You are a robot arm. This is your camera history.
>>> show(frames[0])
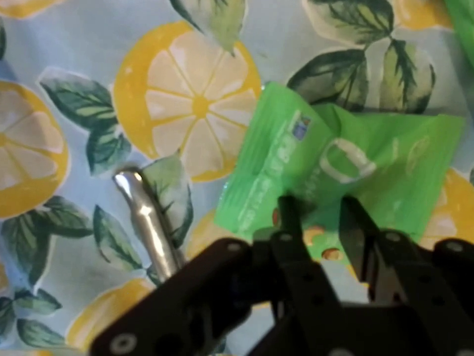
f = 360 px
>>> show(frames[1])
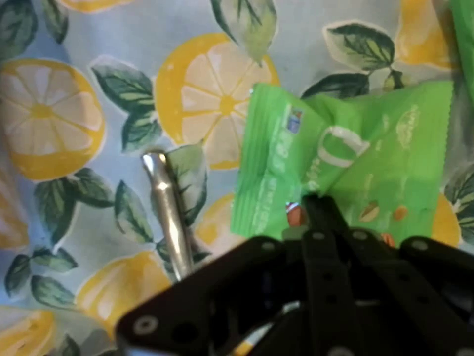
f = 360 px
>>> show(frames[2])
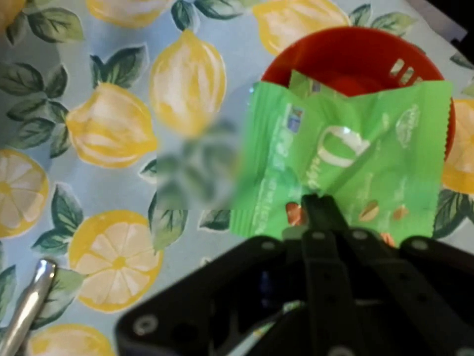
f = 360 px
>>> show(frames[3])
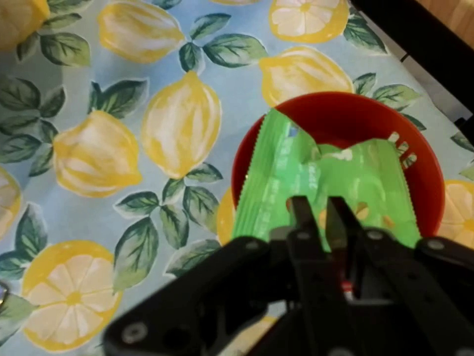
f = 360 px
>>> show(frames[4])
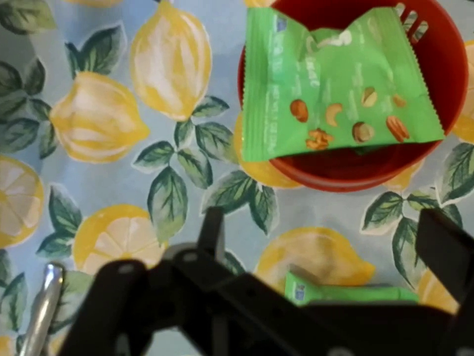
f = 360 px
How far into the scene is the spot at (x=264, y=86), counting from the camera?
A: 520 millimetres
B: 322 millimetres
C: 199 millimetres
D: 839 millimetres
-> C
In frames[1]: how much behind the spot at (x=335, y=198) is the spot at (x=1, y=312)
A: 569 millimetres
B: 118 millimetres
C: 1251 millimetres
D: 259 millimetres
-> B
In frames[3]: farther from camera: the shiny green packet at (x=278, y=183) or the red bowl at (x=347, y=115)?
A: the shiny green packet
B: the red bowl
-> B
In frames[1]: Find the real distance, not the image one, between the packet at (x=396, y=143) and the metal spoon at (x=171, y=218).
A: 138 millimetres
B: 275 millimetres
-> A
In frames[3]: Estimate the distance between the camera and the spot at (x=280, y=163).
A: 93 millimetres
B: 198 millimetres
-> B
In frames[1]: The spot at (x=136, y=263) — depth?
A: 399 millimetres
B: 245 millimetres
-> B
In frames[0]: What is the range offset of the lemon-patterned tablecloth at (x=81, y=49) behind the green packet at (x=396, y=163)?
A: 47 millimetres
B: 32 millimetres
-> B
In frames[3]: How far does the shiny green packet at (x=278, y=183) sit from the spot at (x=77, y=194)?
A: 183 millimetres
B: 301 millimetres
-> A
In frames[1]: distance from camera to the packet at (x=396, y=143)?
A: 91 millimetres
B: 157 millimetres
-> B
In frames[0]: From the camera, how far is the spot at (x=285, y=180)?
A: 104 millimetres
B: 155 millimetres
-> B
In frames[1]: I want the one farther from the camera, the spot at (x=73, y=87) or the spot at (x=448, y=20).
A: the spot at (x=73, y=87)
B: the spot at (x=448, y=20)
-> A
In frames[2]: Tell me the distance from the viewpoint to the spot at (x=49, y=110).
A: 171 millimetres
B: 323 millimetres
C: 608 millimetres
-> B
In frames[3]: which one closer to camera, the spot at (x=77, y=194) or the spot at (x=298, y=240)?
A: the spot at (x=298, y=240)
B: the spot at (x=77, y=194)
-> A
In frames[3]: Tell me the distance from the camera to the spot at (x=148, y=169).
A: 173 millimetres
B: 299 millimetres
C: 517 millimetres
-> B
